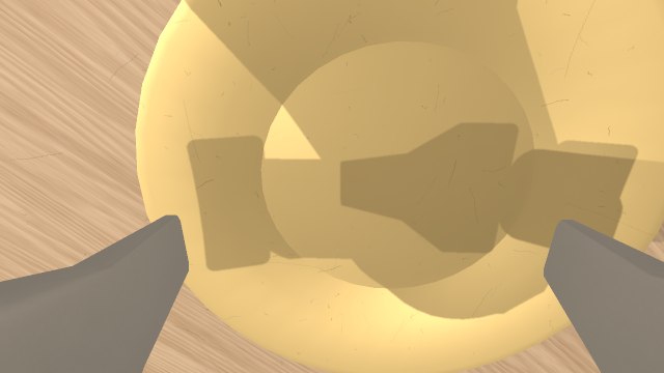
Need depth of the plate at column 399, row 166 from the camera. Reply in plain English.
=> The range from the camera to the plate at column 399, row 166 is 13.0 centimetres.
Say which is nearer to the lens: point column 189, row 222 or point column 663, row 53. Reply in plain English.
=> Between point column 189, row 222 and point column 663, row 53, the one that comes first in depth is point column 663, row 53.
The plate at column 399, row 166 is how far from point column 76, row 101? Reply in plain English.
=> A straight line from point column 76, row 101 to the plate at column 399, row 166 would be 11.5 centimetres long.
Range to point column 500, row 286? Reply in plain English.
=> Point column 500, row 286 appears at a camera distance of 14.5 centimetres.
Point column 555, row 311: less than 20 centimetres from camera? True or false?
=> true
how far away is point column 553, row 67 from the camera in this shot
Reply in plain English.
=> The range from the camera to point column 553, row 67 is 10.9 centimetres.
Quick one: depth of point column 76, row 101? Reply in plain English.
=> Point column 76, row 101 sits 12.8 centimetres from the camera.
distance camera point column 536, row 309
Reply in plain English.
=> The camera is separated from point column 536, row 309 by 14.2 centimetres.
